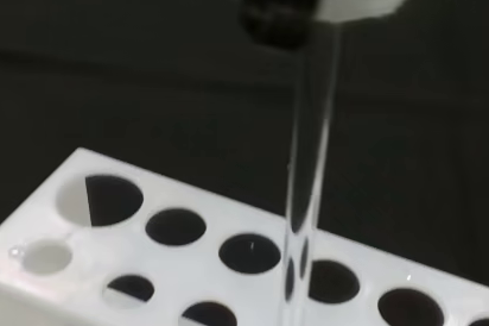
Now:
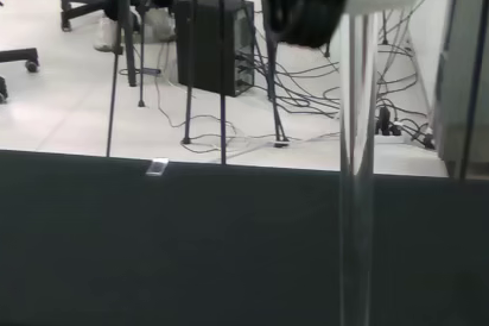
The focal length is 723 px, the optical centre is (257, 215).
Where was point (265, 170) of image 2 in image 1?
out of view
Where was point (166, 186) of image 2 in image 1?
out of view
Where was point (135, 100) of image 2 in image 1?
out of view
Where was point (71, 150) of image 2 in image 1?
out of view
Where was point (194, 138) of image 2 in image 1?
out of view
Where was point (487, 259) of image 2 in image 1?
out of view
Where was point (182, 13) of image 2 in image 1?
out of view
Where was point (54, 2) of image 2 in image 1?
out of view
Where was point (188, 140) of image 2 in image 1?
out of view
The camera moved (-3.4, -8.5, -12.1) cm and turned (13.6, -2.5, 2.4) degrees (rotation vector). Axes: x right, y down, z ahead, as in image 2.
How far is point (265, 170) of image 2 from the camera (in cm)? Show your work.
In image 1: out of view, so can't triangulate
Depth by eye ~ 88.2 cm
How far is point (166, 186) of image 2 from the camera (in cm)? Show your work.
In image 1: out of view, so can't triangulate
Depth by eye ~ 84.3 cm
